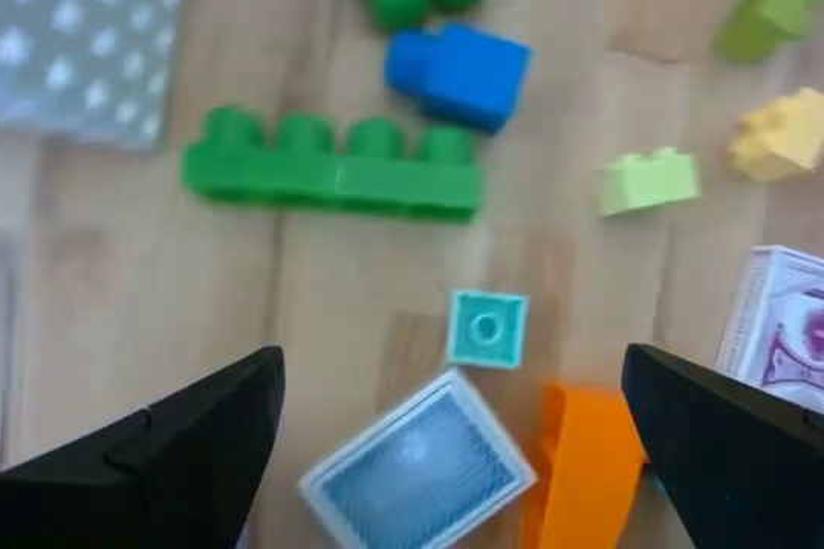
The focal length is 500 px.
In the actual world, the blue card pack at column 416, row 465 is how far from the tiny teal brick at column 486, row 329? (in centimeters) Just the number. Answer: 7.0
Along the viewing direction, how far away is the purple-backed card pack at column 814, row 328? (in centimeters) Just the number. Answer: 22.5
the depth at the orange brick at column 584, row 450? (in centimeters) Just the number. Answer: 21.1
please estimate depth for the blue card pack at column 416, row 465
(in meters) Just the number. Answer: 0.224
